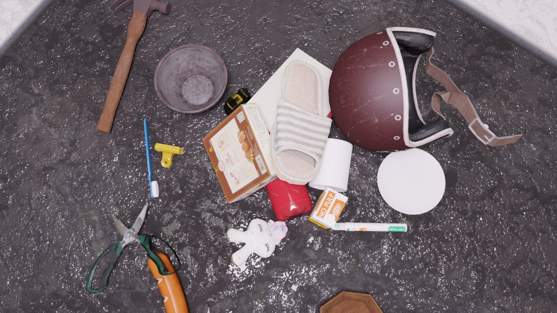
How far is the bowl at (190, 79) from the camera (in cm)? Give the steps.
Opposite edges: (153, 79), (227, 79)
Physical span ~ 15.2 cm
Span in pixels = 227 - 153 = 74 px
Focal length ~ 400 px
Depth = focal length * physical span / span in pixels = 400 * 15.2 / 74 = 82.2 cm
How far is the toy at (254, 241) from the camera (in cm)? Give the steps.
Opposite edges: (227, 240), (285, 222)
Physical span ~ 11.6 cm
Span in pixels = sqrt((285 - 227)**2 + (240 - 222)**2) = 61 px
Depth = focal length * physical span / span in pixels = 400 * 11.6 / 61 = 76.1 cm
